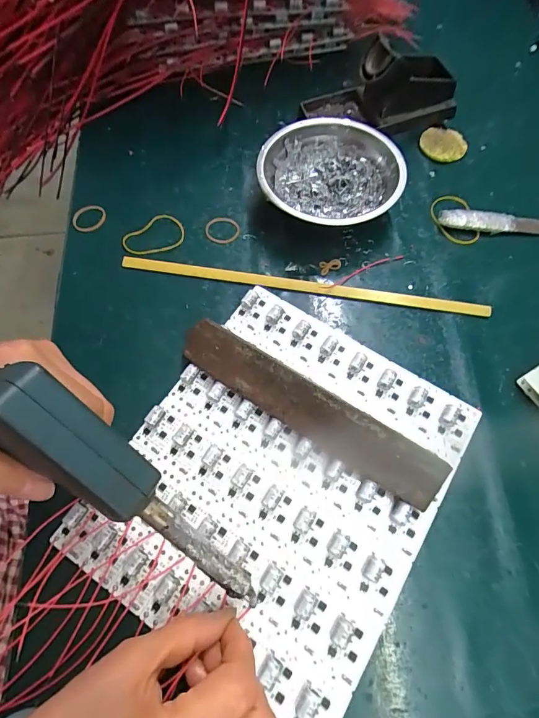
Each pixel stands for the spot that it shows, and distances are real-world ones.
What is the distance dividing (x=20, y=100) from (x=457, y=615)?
623 mm

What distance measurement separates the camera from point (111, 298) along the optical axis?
1.112ft

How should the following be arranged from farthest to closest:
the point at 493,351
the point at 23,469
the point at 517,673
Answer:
the point at 493,351 → the point at 517,673 → the point at 23,469

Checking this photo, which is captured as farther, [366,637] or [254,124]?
[254,124]

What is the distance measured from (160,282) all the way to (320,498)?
0.725 ft

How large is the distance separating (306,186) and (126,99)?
24.3cm

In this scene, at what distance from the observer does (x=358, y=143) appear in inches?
14.61

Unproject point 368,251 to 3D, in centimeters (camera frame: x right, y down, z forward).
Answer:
(8.9, -9.7, 35.0)

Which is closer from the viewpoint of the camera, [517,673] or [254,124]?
[517,673]

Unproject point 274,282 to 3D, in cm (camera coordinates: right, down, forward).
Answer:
(0.5, -6.6, 33.4)

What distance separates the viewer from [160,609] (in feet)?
0.783

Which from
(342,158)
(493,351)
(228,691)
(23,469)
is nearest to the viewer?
(228,691)

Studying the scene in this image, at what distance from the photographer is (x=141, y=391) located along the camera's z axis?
29.9cm

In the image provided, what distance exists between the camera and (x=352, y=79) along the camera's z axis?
0.422 m

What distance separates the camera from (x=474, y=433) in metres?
0.284

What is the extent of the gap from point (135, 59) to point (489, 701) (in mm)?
630

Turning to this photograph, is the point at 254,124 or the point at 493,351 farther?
the point at 254,124

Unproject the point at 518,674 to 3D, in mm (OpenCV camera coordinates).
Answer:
(147, 187, 230)

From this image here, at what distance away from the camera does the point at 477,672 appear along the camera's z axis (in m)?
0.230

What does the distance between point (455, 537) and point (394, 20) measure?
0.561 m

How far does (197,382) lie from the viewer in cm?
29.8

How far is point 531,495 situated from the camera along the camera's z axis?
26.7cm
